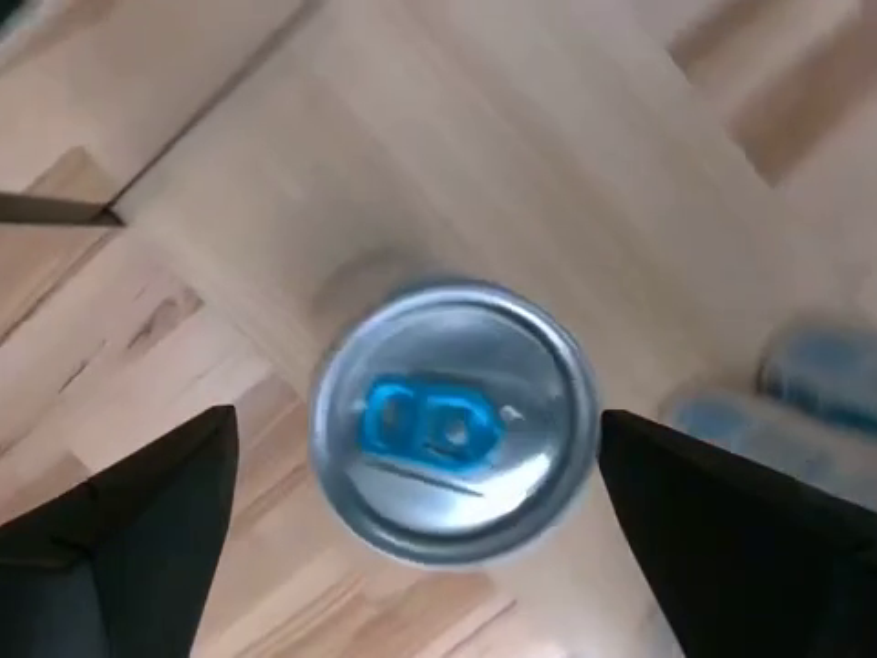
Tell me if the can at pixel (859, 375) is further right than the fingers.
=> yes
Tell me if the silver canned beverage at pixel (837, 459) is further right than the fingers.
=> yes
up or down, tool frame, gripper line to the silver canned beverage at pixel (837, 459), how far
=> Move 4.5 cm down.
How far must the jaws travel forward to reach the level of the can at pixel (859, 375)?
=> It's 9.4 cm.
